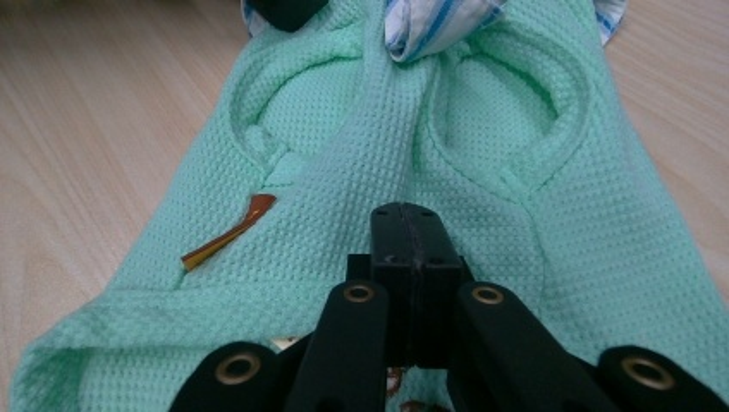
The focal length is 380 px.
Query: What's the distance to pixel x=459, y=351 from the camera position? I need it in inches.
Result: 2.7
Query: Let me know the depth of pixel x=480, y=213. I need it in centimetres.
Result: 9.8
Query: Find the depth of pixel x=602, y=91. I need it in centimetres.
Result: 11.0
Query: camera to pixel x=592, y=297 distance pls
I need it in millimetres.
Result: 88
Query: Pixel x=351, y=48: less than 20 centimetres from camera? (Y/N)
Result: Y.
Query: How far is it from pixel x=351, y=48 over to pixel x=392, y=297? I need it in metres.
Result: 0.107
